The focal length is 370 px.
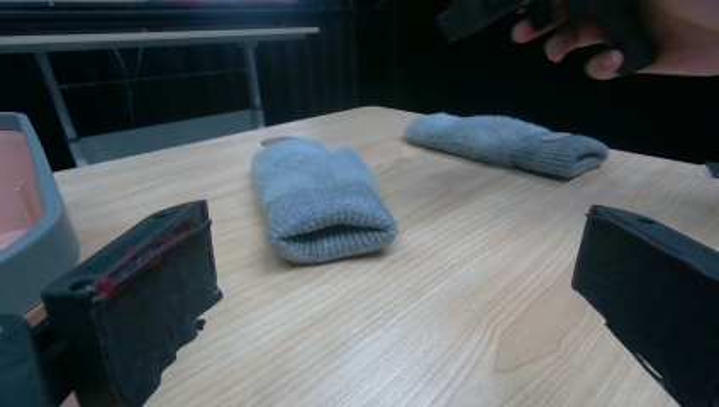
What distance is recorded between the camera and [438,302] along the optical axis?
199 mm

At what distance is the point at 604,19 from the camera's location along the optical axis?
0.239m

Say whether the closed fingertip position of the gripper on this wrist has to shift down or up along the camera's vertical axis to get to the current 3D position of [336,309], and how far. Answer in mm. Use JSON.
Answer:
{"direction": "down", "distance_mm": 49}

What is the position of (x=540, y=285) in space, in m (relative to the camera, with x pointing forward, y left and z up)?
(0.209, -0.103, -0.047)

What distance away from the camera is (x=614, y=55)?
24.4 centimetres

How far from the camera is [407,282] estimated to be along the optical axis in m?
0.216

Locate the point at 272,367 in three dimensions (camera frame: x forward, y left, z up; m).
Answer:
(0.163, 0.039, -0.073)

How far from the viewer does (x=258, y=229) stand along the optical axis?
278 millimetres

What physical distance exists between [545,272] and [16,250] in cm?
23.7

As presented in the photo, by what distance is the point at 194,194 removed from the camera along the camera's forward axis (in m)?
0.344

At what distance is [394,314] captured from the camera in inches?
7.56

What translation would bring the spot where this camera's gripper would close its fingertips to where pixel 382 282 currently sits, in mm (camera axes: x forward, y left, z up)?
(103, -4, -39)

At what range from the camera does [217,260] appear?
0.791 ft

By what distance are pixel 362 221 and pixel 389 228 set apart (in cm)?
2.0

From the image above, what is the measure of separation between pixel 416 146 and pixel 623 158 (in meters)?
0.225

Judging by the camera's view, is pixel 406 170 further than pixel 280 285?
Yes

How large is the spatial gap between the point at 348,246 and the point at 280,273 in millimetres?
45

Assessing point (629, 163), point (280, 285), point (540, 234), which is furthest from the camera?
point (629, 163)

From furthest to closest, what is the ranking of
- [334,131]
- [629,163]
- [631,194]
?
1. [334,131]
2. [629,163]
3. [631,194]

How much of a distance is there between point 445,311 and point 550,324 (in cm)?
5.1

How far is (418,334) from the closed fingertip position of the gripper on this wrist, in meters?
0.088

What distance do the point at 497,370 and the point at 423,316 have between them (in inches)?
1.72

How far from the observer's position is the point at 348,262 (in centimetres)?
23.7

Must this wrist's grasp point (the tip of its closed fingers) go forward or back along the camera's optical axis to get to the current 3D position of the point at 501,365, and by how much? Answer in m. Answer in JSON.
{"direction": "forward", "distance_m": 0.047}

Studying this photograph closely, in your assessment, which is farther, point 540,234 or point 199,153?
point 199,153

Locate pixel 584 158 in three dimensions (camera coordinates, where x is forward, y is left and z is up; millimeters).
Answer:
(351, -215, 44)

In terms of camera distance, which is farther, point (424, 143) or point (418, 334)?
point (424, 143)
